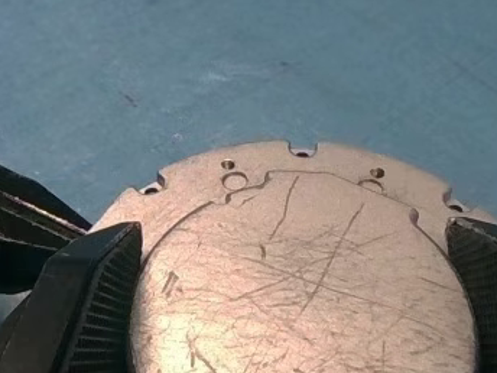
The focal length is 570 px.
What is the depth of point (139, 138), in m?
0.189
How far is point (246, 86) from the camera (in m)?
0.202
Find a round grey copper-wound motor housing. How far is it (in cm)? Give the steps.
Position in the image: (305, 343)
Edges: (130, 344), (474, 327)
Size in the image = sqrt((474 - 130)**2 + (344 - 327)**2) = 344 px
Real size ~ 5.3 cm
Distance = focal length * real size / size in the image = 570 * 5.3 / 344 = 8.8 cm
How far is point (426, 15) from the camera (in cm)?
22.8
